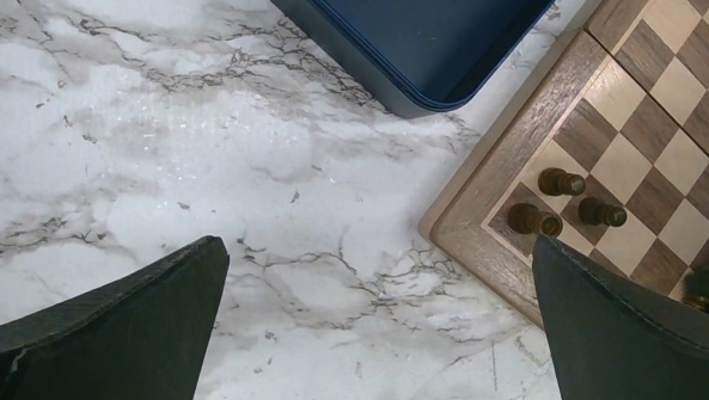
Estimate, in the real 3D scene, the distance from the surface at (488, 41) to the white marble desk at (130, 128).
195 millimetres

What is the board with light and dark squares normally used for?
Playing chess

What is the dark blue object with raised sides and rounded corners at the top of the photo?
It is an open container, like a tray or bin.

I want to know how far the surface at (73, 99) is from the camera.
259 millimetres

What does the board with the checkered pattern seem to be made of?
Wood

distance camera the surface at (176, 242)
273 millimetres

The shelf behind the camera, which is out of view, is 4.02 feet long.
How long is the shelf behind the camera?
The shelf behind the camera is 4.02 feet long.

